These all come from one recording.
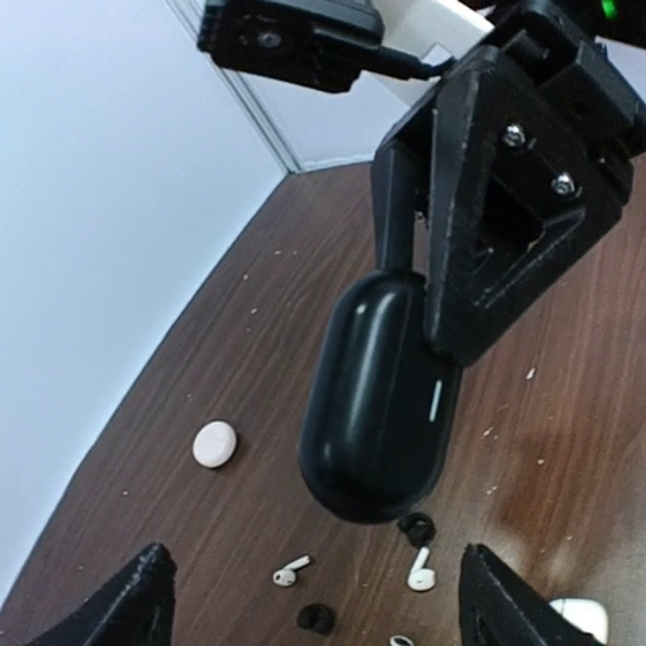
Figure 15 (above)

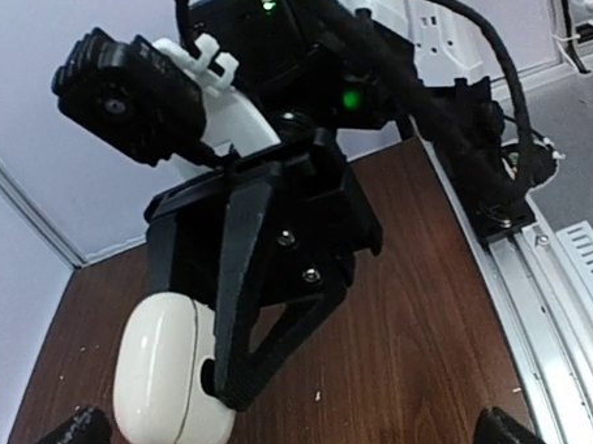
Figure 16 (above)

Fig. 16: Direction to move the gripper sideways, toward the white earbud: left.
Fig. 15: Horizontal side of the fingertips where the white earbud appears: right
